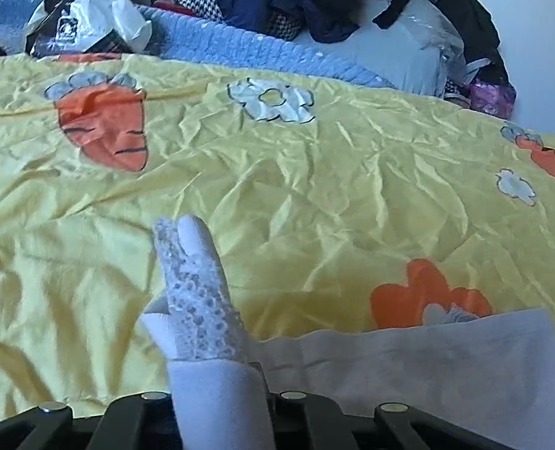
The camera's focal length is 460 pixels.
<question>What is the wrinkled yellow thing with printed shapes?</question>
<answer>It looks like a bedspread or sheet.</answer>
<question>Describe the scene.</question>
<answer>A wrinkled yellow bedspread with orange and white printed shapes fills most of the view. A white cloth is in the foreground by the dark gripper, partly bunched up with a bumpy textured section. Dark clothes and plastic bags are piled along the far edge.</answer>
<question>Compared with the spot at <124, 124>, is the plastic bag seen at <85, 18> closer to the camera? Yes or no?</question>
<answer>No</answer>
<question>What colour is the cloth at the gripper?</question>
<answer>It is white, with a slightly greyish look.</answer>
<question>Does the garment seen at <445, 364> lie farther from the camera than the spot at <344, 246>? Yes or no?</question>
<answer>No</answer>
